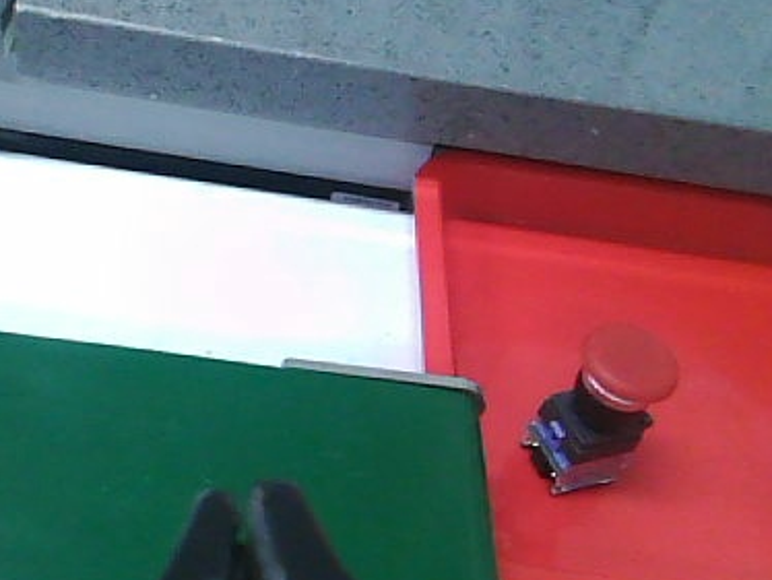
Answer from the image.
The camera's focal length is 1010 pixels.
- Moving the red tray at (758, 508) which way, left or right, would make it more off-centre in the picture?
1. left
2. right
- 2
- Is the red button at (630, 366) in the direction the gripper goes when it moves left in the camera image?
1. yes
2. no
- 2
- Which way should the camera pan to bring the red button at (630, 366) to the middle of the frame: right or left?
1. right
2. left
- 1
- If the camera turned toward the red tray at (758, 508) and badly overshot, from which edge of the view would the red tray at (758, 508) leave, right or left?
1. right
2. left
- 2
